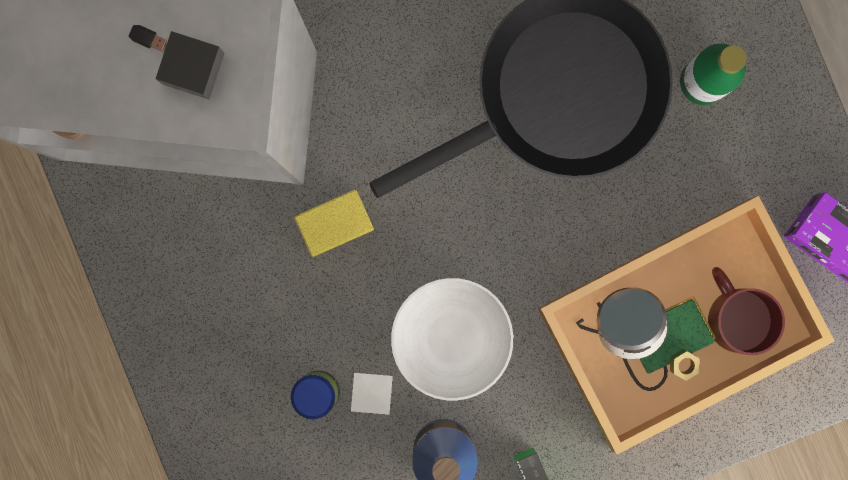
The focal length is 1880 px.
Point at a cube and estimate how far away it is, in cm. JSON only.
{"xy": [190, 65], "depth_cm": 177.2}
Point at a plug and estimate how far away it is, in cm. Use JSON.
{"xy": [146, 37], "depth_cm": 181.3}
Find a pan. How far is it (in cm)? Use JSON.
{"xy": [564, 90], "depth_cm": 236.8}
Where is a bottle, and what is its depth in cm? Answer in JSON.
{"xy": [713, 73], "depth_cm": 219.9}
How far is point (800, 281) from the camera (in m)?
2.29
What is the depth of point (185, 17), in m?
1.82
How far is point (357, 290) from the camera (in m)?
2.37
